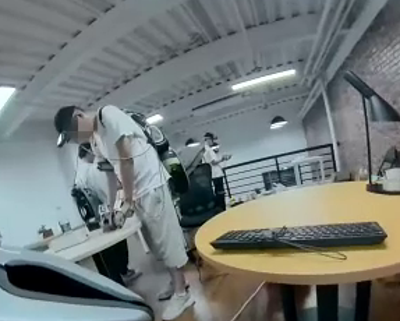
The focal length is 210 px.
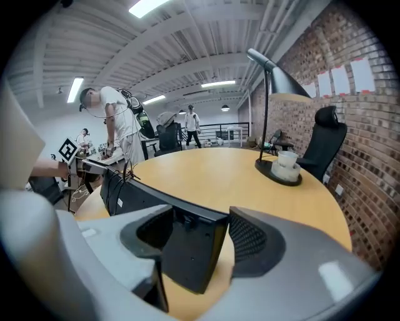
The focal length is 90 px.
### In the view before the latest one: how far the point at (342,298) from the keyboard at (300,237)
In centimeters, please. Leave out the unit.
109

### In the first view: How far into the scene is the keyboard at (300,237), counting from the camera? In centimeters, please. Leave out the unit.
44

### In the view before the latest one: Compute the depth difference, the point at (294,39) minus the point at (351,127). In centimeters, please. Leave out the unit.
-55

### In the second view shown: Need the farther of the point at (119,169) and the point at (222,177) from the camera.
point at (119,169)

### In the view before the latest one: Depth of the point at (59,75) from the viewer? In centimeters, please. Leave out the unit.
252

